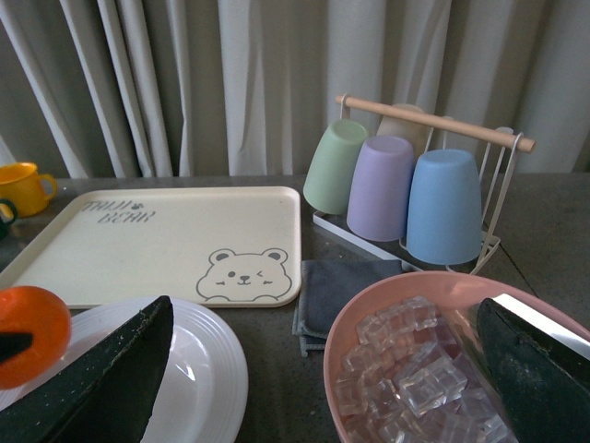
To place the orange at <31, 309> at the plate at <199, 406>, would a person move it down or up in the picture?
down
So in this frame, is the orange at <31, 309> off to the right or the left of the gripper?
left
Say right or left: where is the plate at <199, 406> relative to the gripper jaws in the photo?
left
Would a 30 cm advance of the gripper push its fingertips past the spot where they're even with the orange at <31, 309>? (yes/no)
Yes
